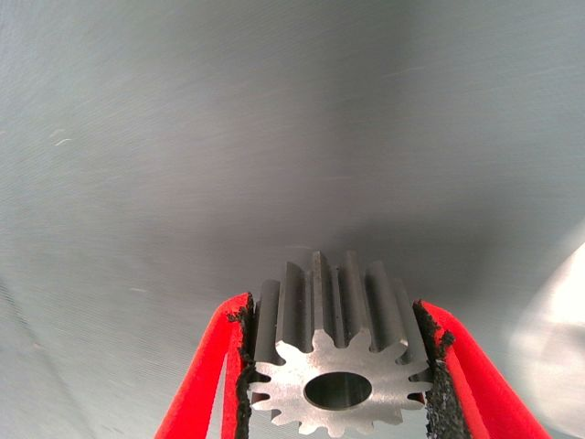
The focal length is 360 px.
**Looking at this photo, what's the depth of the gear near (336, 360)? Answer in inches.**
2.9 inches or so.

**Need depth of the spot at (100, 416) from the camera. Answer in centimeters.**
Somewhere near 14.5 centimeters.

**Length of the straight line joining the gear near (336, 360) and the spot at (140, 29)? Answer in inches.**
Estimated: 3.2 inches.

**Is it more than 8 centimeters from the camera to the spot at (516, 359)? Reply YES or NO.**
YES

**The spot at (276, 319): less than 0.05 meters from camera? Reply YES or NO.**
NO

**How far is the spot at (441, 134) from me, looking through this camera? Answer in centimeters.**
Around 8.7 centimeters.

